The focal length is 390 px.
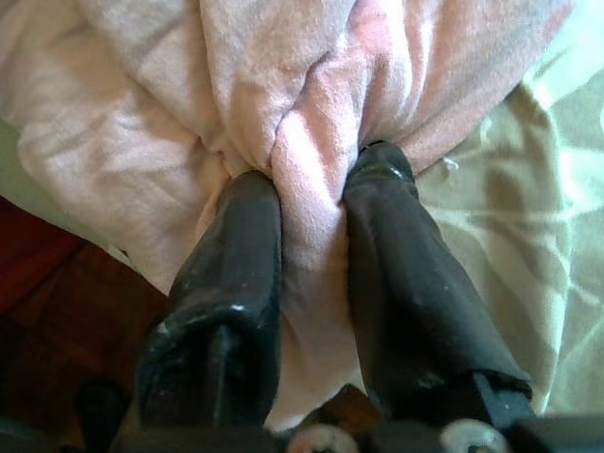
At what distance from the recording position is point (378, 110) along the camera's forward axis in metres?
0.08

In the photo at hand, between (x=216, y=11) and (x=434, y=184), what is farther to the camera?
(x=434, y=184)

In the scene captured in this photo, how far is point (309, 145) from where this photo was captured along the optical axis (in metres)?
0.08

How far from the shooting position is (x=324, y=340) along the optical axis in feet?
0.28

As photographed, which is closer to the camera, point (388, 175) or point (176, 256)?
point (388, 175)

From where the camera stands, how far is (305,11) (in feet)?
0.23

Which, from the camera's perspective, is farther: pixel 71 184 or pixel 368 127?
pixel 71 184

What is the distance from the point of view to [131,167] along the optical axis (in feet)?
0.35

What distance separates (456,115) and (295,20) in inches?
1.84

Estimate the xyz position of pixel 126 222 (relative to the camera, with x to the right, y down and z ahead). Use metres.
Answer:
(-0.052, -0.001, 0.112)

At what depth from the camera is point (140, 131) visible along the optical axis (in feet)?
0.34

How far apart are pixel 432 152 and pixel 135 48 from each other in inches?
3.04

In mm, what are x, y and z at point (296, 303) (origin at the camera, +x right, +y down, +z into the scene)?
(-1, 16, 81)

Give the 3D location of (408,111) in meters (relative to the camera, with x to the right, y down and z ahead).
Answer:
(0.024, -0.026, 0.087)

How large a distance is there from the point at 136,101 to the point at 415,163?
75 mm

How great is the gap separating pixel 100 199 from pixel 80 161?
0.01m

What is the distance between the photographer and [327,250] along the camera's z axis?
0.08 meters

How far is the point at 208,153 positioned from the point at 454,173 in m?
0.07

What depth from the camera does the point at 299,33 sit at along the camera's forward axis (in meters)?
0.07

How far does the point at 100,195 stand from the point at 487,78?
10.9cm

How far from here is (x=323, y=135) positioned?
3.02 inches
